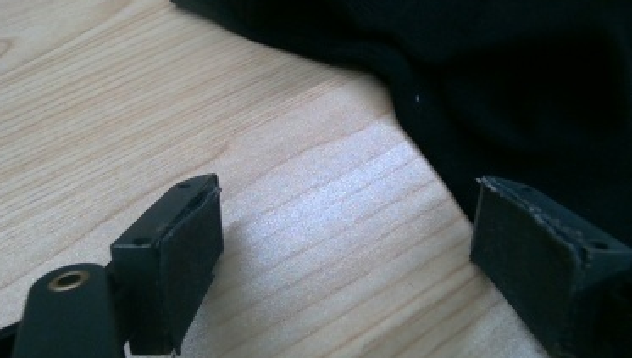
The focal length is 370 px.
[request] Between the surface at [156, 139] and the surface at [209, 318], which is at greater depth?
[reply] the surface at [156, 139]
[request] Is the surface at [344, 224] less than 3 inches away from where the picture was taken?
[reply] no
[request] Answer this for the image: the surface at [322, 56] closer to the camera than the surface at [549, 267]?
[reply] no
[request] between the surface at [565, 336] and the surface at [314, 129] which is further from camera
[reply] the surface at [314, 129]
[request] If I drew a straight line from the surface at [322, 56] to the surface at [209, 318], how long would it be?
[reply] 3.8 inches
